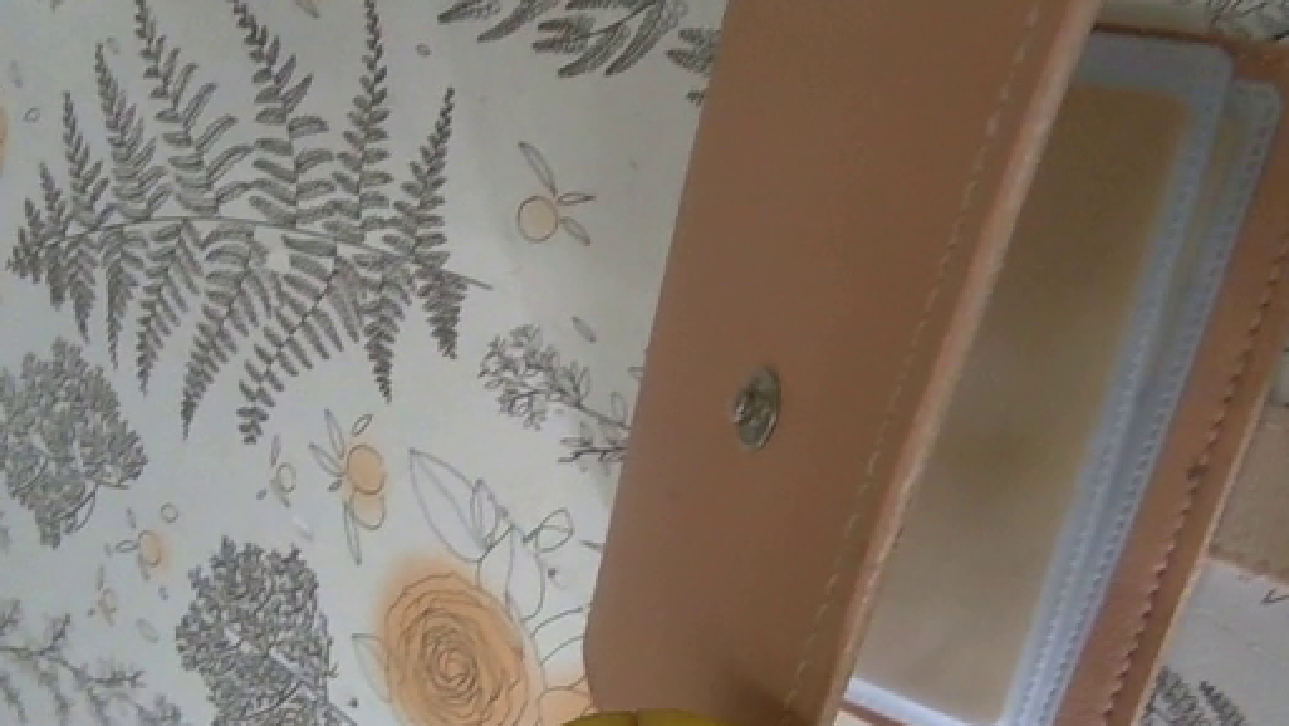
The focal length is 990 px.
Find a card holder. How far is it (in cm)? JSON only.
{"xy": [996, 249], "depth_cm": 7.5}
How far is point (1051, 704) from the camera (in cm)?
13.5
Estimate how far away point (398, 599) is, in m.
0.202
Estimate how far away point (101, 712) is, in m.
0.265
